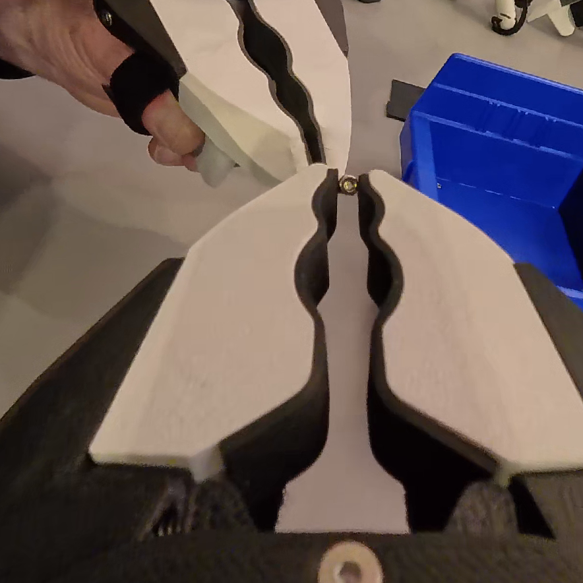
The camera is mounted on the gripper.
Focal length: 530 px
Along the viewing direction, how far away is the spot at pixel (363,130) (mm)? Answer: 446 mm.
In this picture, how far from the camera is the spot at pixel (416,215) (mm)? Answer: 105 mm.
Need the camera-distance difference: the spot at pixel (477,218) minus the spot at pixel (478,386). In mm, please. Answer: 323 mm.
